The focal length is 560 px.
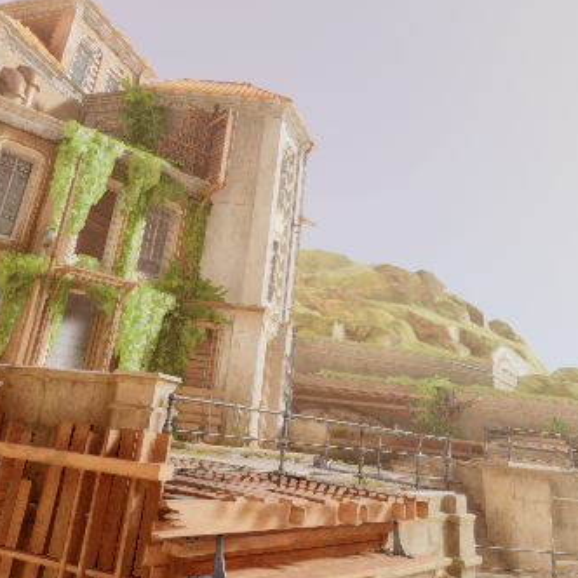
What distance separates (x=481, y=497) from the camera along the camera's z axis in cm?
1700

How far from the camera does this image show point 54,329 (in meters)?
16.8

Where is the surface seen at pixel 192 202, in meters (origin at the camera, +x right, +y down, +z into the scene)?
(-3.66, -3.34, 20.61)

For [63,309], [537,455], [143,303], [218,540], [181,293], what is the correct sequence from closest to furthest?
[218,540] < [63,309] < [143,303] < [181,293] < [537,455]

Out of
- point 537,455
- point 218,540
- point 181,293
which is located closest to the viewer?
point 218,540

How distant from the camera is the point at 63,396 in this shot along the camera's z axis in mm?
6932

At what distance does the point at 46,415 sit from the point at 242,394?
12544mm

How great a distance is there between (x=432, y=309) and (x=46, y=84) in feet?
90.4

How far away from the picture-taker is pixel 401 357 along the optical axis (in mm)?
26148

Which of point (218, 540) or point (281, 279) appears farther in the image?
point (281, 279)

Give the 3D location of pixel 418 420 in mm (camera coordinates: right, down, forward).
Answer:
(5219, 5064, 24170)

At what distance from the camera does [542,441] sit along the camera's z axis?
2301 cm

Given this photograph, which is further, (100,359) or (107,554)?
(100,359)

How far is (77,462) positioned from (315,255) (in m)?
39.1

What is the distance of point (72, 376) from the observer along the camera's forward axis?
692 cm

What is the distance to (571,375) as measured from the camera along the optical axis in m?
33.3

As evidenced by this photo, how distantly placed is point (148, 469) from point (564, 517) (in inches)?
555

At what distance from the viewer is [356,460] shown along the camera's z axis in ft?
68.9

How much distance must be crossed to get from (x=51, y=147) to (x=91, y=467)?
14155 millimetres

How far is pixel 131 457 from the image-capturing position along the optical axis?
625 centimetres

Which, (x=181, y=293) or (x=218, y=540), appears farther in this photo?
(x=181, y=293)

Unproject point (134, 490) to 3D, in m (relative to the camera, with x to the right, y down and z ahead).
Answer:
(-1.53, 1.91, 5.89)

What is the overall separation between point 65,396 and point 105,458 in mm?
1290
